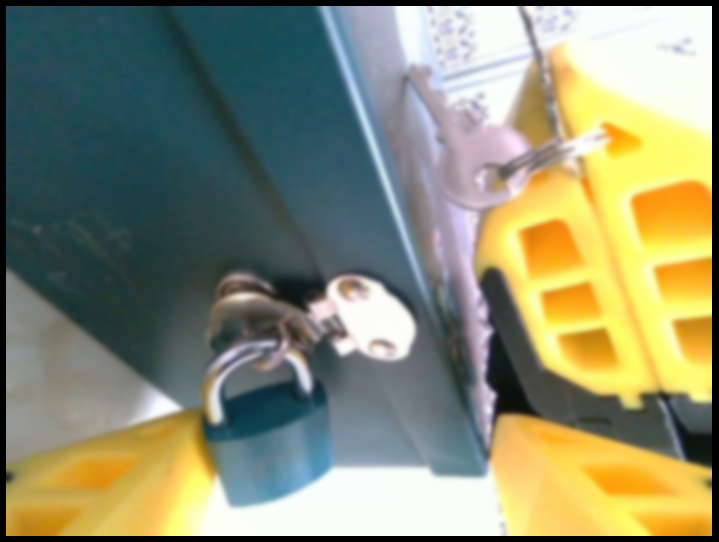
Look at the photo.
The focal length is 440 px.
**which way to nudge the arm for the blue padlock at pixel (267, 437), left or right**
Left

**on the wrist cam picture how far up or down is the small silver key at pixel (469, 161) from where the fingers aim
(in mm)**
58 millimetres up

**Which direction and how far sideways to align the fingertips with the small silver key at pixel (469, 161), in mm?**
18 millimetres to the right

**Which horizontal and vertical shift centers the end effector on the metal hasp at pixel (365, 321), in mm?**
1 millimetre to the right and 33 millimetres up

